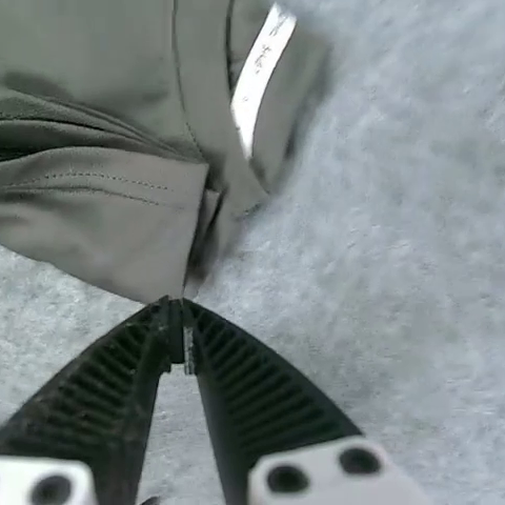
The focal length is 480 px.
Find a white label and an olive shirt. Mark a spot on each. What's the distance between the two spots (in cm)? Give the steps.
White label: at (274, 37), depth ≈ 18.3 cm
Olive shirt: at (71, 126), depth ≈ 18.1 cm
Difference in the image plane ≈ 8.4 cm
Depth difference = 18.3 - 18.1 = 0.2 cm
Distance = √(difference in the image plane² + depth difference²) = √(8.4² + 0.2²) = 8.4 cm
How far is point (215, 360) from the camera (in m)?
0.107
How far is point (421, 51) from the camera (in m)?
0.191
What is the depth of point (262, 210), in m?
0.214
